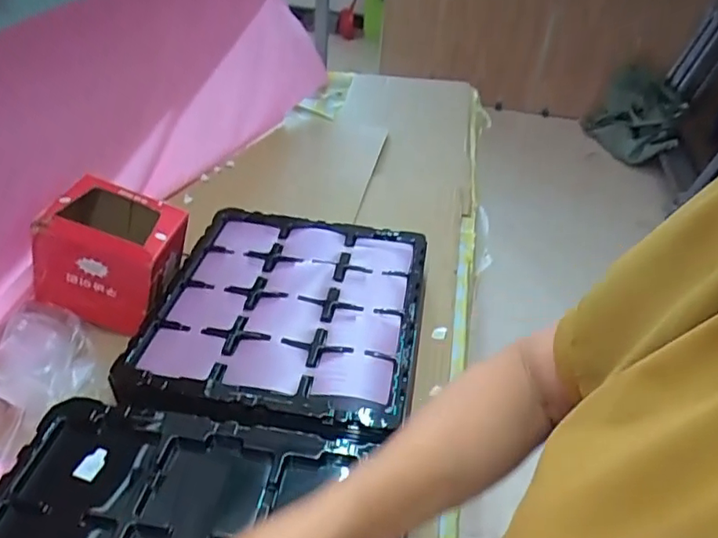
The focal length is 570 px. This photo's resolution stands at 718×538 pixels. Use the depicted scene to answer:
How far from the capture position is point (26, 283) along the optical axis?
2.469 ft

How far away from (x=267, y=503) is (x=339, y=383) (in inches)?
7.51

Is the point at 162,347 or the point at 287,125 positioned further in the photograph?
the point at 287,125

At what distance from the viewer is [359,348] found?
27.38 inches

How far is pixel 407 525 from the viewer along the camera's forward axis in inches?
14.14

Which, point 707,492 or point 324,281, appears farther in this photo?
point 324,281

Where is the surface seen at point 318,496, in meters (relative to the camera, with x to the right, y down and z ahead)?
(-0.023, 0.132, 0.330)

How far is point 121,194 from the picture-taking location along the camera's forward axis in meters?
0.784

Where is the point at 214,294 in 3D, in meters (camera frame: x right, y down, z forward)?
(-0.197, 0.035, 0.773)

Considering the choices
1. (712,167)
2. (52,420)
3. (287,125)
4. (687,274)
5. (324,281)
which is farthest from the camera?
(712,167)

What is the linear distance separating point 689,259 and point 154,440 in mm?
458

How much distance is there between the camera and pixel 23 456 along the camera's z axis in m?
0.493

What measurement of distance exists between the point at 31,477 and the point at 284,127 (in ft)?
3.202

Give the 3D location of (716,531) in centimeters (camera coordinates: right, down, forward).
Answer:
(11.4, 8.3, 18.0)

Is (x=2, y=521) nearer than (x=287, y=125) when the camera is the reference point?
Yes

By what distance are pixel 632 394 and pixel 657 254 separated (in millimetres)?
79

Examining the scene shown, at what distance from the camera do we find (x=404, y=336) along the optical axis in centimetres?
71.3

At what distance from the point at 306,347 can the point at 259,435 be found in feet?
0.608

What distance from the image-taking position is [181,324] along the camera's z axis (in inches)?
28.49

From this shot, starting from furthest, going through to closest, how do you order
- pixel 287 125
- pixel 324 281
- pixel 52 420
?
1. pixel 287 125
2. pixel 324 281
3. pixel 52 420

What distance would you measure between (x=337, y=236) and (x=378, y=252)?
0.224ft

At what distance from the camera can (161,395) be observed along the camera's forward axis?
62.6 centimetres

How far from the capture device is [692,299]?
250mm
